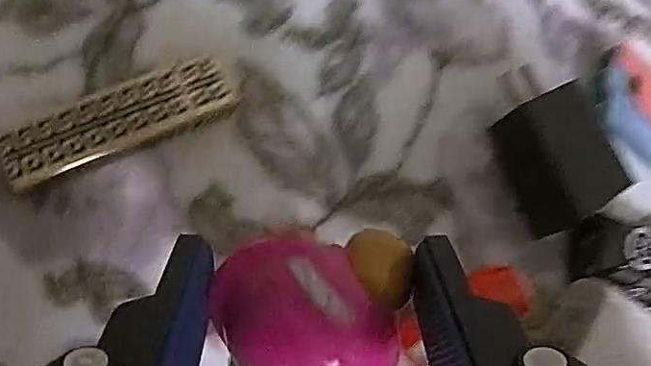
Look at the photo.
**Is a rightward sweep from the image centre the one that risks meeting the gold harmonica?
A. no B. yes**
A

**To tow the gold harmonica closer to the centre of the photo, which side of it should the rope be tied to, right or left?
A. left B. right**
B

